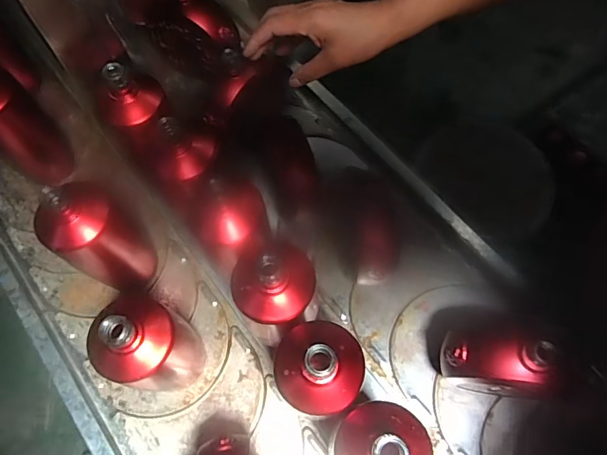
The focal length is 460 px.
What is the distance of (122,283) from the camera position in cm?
61.0

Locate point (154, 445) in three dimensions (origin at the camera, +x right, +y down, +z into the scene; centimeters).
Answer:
(-17.6, 25.8, 54.3)

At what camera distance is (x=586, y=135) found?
109.2cm

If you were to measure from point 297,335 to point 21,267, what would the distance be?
0.435 metres

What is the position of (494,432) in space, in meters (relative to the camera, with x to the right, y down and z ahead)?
(0.227, 0.244, 0.546)

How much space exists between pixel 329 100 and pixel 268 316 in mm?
411

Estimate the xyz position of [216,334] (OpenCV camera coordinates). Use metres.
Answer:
(-0.113, 0.139, 0.595)

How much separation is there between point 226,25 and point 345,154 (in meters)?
0.255

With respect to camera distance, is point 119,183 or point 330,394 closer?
point 330,394

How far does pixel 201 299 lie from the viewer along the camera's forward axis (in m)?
0.614

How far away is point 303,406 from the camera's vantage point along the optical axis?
0.389 m

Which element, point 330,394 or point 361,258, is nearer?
point 330,394

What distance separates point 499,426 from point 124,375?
0.430m

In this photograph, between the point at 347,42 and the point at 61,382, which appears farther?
the point at 61,382

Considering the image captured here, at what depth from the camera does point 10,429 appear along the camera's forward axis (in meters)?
1.183

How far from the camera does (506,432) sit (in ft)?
1.790

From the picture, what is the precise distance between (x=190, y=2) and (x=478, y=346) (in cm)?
57.4

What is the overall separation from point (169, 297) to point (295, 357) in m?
0.275

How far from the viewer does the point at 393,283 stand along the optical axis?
2.003ft

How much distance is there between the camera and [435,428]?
54.5 centimetres

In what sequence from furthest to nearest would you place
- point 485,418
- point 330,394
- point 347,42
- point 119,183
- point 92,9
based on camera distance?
point 119,183, point 485,418, point 92,9, point 347,42, point 330,394

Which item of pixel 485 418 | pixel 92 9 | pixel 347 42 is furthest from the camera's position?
pixel 485 418

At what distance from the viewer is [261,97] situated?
2.292 ft
